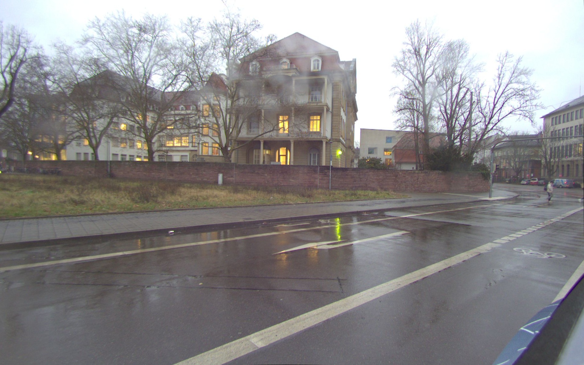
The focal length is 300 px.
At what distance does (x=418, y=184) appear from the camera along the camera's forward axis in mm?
31511

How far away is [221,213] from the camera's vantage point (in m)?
10.9

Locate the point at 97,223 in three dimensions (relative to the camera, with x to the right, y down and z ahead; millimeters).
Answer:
(-5292, 1178, 8363)

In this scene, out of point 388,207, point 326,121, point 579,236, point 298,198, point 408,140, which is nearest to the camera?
point 579,236

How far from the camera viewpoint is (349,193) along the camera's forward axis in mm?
20930

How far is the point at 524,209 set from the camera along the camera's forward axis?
16138mm

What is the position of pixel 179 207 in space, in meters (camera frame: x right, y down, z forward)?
(-4.12, 1.03, 11.45)

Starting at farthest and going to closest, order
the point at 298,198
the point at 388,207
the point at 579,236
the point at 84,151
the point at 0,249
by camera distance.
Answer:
the point at 84,151 → the point at 298,198 → the point at 388,207 → the point at 579,236 → the point at 0,249

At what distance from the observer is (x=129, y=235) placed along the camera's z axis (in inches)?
301

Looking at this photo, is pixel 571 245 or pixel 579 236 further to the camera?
pixel 579 236

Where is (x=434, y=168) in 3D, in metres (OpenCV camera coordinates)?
(16.38, -1.09, 33.77)

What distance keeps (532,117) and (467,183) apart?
29.1 feet

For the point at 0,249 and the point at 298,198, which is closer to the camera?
the point at 0,249

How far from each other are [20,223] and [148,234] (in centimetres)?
337

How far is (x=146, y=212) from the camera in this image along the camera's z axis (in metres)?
10.4

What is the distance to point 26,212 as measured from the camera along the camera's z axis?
889 cm

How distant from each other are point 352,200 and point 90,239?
1348 centimetres

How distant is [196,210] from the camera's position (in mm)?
11262

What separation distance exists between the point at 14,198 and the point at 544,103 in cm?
4016

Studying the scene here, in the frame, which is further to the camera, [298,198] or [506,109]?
[506,109]

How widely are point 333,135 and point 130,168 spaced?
27092 millimetres

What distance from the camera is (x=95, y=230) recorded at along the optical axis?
7525mm

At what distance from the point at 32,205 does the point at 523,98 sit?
39.3 metres
